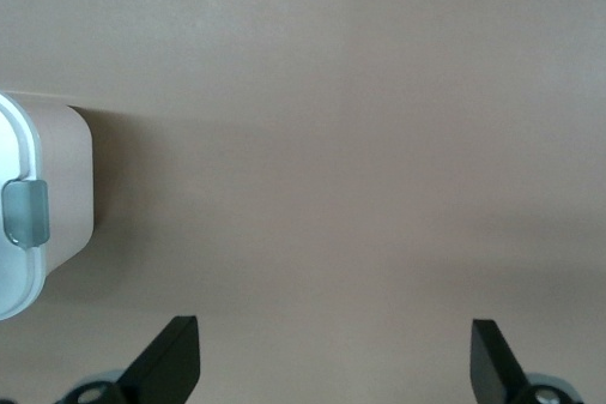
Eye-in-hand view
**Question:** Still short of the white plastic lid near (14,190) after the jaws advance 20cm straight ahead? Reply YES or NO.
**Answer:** YES.

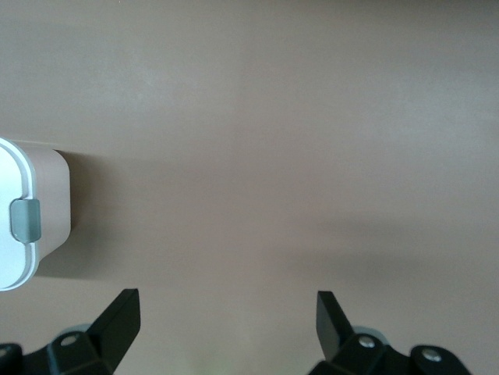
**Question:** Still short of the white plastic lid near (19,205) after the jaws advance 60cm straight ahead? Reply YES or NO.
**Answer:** NO.

